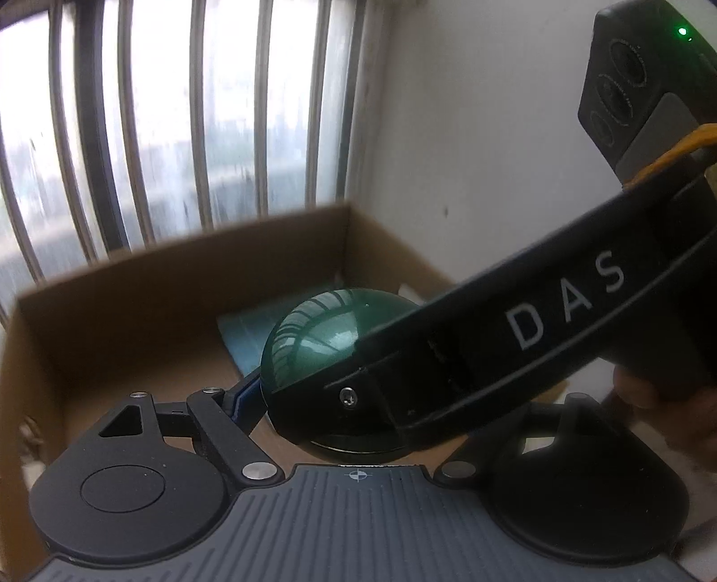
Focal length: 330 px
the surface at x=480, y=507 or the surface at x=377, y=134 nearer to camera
the surface at x=480, y=507
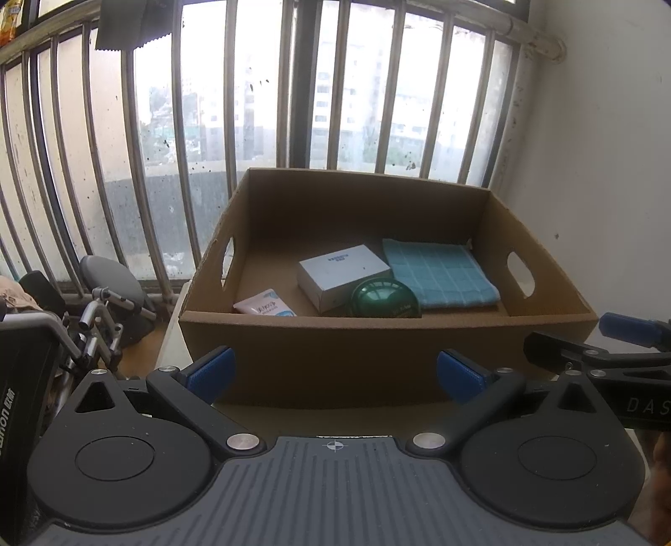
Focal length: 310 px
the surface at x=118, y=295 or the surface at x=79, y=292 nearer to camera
the surface at x=118, y=295
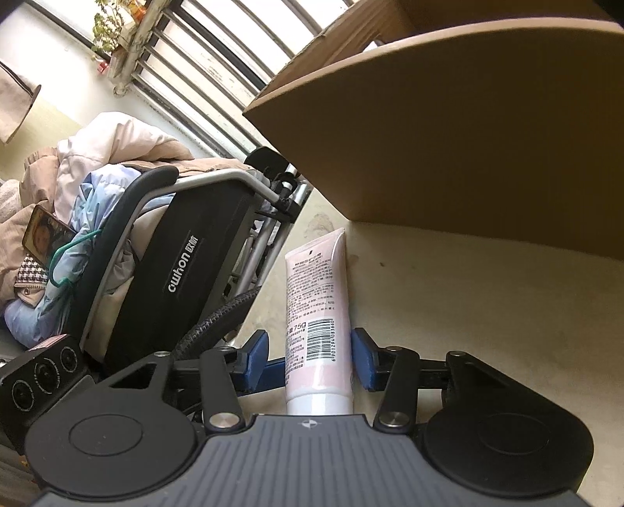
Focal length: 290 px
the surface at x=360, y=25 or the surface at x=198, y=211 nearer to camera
the surface at x=360, y=25
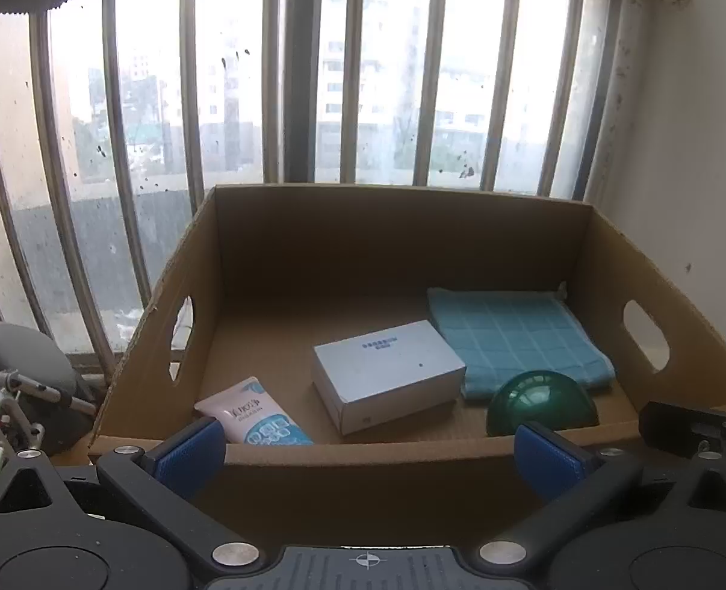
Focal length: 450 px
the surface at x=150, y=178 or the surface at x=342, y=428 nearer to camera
the surface at x=342, y=428
